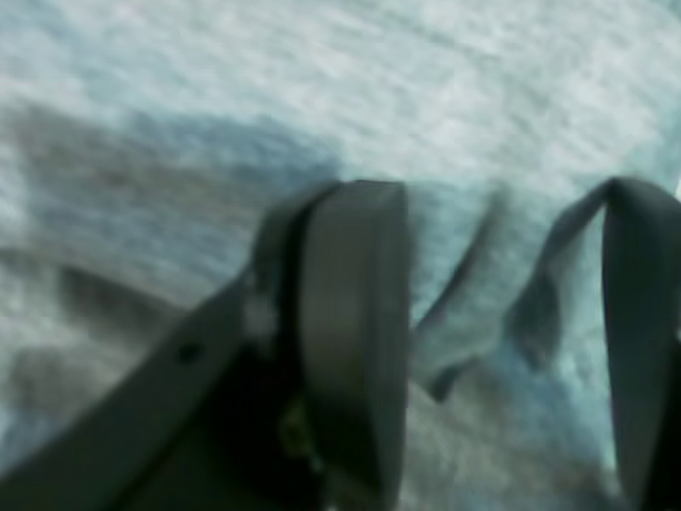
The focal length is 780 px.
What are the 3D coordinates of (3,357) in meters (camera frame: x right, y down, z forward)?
(-0.052, 0.017, 0.143)

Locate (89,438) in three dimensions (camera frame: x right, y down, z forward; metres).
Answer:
(-0.021, 0.016, 0.077)

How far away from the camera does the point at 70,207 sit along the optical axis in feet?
0.432

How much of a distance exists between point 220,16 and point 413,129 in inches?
1.26

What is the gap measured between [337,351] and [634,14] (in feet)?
0.250

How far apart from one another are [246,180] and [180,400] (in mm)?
57

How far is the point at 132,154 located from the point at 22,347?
1.49 inches

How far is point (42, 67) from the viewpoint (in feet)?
0.415

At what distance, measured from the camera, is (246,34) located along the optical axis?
0.126 metres

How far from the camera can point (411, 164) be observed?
12.8 centimetres

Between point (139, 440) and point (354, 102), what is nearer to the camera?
point (139, 440)

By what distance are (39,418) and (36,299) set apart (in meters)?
0.020

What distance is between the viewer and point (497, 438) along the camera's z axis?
14.1 cm

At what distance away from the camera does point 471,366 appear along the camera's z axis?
0.457 feet

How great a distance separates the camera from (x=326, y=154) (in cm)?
12.9

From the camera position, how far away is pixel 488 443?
0.463 feet

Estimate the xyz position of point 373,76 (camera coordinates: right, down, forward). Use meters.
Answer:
(0.006, -0.028, 0.126)

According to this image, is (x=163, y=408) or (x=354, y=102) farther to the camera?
(x=354, y=102)

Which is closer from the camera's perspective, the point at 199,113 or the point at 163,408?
the point at 163,408

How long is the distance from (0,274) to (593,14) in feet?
0.332

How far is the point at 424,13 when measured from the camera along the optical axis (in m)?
0.123
